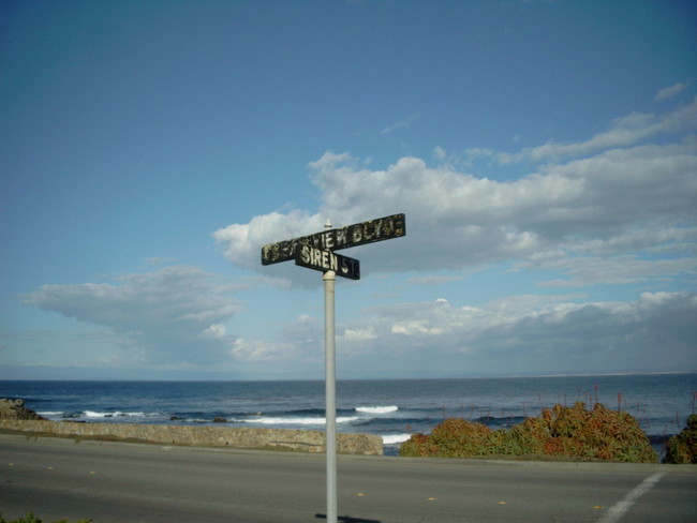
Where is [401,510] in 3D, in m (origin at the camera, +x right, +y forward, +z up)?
(0.86, 8.96, -4.03)

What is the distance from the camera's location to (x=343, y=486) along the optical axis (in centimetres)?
1127

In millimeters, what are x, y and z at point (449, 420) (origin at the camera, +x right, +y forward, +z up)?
(3001, 16406, -4716)

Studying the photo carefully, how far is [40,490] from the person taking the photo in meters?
11.3

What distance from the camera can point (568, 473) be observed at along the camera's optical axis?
1220 cm

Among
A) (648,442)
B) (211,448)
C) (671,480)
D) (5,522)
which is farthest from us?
(211,448)

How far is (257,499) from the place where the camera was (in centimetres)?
1004

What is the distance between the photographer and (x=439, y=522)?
8.17 m

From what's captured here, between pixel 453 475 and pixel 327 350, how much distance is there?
8890 mm

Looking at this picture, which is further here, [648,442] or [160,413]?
[160,413]

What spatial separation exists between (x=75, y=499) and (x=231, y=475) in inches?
139

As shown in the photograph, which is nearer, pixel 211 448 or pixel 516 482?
pixel 516 482

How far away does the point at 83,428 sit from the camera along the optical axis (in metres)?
23.1

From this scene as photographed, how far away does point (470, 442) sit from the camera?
15453 mm

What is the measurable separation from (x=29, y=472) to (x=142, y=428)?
7.88 metres

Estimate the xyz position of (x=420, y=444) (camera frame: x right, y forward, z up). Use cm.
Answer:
(210, 1605, -530)

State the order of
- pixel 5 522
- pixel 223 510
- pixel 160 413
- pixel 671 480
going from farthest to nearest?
pixel 160 413 > pixel 671 480 > pixel 223 510 > pixel 5 522

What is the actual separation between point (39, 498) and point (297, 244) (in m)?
9.16

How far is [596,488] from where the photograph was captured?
10445mm

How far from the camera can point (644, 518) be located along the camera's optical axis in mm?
8156

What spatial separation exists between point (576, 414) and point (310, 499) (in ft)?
29.1

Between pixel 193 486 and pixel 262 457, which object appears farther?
pixel 262 457

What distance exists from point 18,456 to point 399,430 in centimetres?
3526
